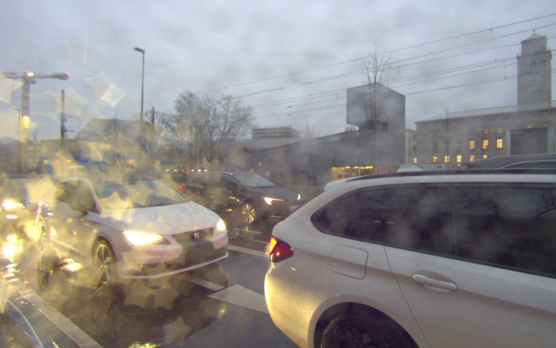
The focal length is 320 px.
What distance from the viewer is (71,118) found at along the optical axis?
3287cm

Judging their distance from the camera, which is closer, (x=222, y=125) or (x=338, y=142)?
(x=338, y=142)

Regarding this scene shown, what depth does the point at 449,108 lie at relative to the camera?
19.6 meters

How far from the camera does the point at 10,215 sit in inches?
352

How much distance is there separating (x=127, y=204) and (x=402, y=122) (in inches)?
1885

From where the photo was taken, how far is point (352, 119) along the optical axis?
44.4 m

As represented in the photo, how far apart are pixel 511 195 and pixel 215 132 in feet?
235

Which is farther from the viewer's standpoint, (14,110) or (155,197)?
(14,110)

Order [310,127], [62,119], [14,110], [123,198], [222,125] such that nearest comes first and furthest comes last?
[123,198] → [310,127] → [62,119] → [14,110] → [222,125]

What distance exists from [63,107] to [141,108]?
20517 mm

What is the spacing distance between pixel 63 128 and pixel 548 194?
133 ft

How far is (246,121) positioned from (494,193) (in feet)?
256

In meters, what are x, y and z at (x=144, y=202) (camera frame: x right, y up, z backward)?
(-2.52, -0.52, -6.11)

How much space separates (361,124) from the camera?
46548mm

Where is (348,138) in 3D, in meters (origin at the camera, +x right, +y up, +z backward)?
(9.94, 4.87, -44.80)

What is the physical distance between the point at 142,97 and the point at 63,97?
20.6 m

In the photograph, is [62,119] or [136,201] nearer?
[136,201]

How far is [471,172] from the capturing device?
178cm

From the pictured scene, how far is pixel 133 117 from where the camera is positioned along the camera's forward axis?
73.1 meters

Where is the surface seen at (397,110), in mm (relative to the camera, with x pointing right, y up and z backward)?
(17697, 9080, -46711)

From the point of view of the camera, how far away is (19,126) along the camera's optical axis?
1526 inches

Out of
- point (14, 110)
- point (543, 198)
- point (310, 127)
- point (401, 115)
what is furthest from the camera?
point (401, 115)

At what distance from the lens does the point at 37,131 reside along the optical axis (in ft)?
120
